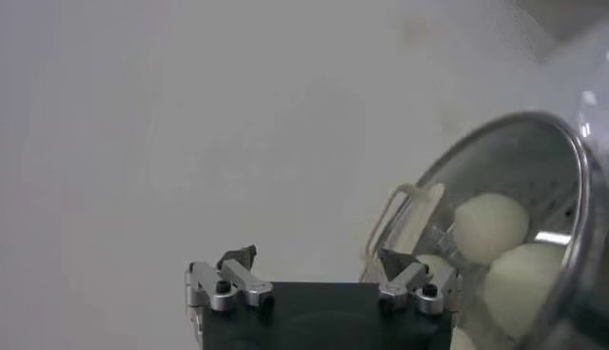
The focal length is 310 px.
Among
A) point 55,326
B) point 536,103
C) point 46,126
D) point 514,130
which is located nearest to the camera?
point 514,130

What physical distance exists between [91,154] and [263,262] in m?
0.399

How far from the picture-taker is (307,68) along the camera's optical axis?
0.684 meters

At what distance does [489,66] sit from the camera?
736 millimetres

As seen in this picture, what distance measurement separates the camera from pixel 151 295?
0.578 meters

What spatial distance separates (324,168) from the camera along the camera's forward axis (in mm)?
655

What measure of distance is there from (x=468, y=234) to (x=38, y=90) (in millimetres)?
791

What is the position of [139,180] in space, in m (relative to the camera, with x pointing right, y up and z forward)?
(-0.329, -0.007, 0.614)

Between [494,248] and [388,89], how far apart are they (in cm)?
47.2

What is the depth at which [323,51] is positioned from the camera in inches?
27.34

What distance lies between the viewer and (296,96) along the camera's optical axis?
67.1 centimetres

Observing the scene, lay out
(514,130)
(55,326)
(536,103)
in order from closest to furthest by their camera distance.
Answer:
(514,130) < (55,326) < (536,103)

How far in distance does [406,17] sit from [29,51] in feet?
2.652

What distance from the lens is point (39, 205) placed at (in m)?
0.585

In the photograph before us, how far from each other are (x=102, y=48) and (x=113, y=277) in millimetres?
461

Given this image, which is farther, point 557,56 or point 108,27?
point 557,56

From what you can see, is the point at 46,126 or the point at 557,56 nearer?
the point at 46,126

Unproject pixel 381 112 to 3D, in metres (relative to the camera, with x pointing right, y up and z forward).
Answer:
(0.165, 0.140, 0.686)

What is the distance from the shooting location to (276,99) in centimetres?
66.6

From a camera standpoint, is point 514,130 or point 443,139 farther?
point 443,139

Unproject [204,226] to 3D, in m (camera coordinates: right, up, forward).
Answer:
(-0.199, -0.098, 0.611)

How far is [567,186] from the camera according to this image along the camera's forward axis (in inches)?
11.27

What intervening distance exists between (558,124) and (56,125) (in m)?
0.795
